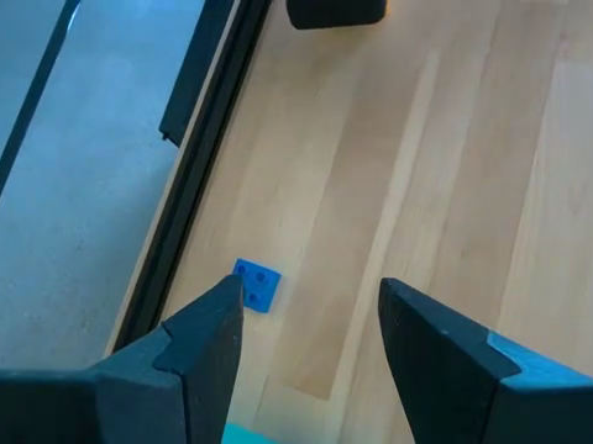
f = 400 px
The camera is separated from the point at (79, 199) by 136 centimetres.
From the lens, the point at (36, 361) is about 124 centimetres away.
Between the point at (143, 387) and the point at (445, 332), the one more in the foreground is the point at (143, 387).
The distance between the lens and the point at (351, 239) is 31 centimetres.
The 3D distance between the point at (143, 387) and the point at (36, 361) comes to 152 centimetres.
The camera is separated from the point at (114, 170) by 136 centimetres.
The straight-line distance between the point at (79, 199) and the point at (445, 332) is 151 centimetres.
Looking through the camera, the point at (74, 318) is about 125 centimetres away.
